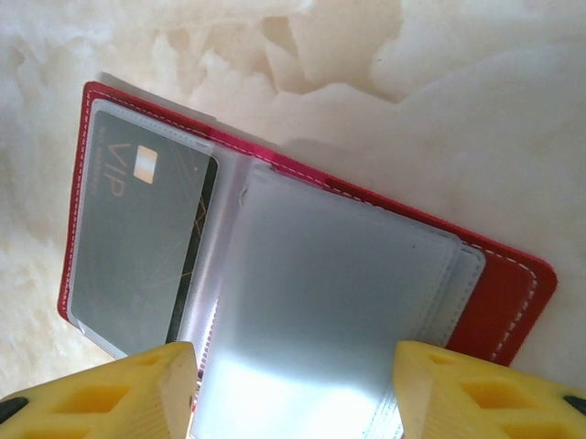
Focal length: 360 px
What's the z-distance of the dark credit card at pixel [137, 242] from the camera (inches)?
About 4.9 inches
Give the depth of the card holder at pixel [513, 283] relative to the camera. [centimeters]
About 8.2 centimeters
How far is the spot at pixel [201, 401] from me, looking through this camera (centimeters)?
About 11.9 centimeters
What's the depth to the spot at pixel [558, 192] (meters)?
About 0.077 meters
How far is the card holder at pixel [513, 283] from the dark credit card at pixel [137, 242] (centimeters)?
About 11.4 centimeters
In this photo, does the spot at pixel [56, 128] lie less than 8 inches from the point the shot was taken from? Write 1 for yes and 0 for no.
1
